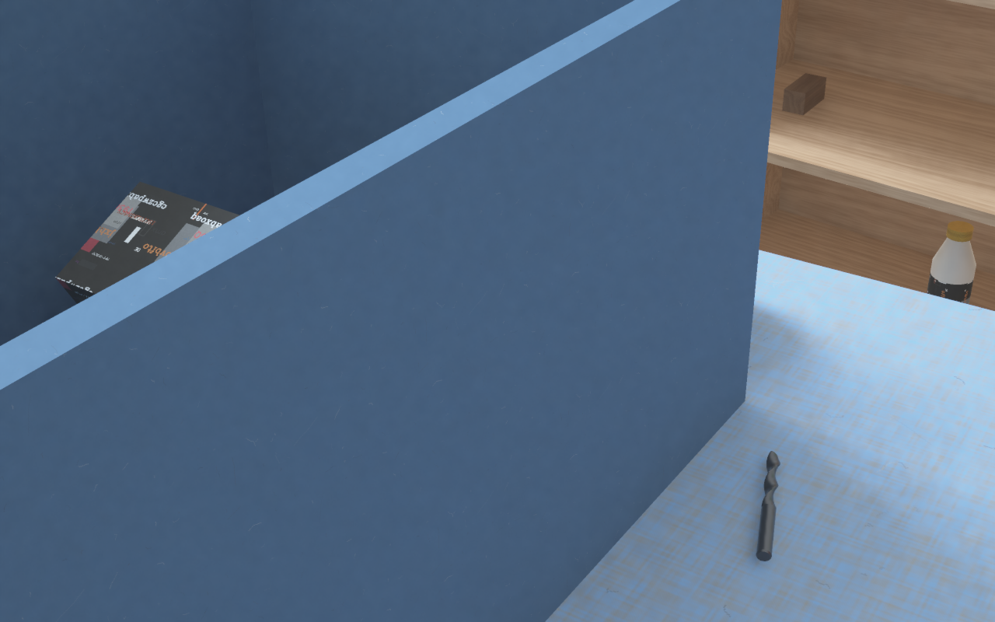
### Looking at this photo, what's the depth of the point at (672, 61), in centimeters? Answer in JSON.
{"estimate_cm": 45.6}

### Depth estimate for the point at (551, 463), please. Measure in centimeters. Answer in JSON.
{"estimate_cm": 46.7}

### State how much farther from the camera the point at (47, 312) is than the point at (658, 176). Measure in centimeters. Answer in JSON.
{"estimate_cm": 15.3}

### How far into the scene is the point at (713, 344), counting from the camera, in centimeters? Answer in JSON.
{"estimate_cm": 56.8}

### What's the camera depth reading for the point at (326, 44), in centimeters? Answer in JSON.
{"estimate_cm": 66.1}

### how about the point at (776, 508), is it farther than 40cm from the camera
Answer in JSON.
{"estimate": true}

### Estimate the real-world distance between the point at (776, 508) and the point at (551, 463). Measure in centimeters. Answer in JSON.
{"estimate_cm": 13.2}

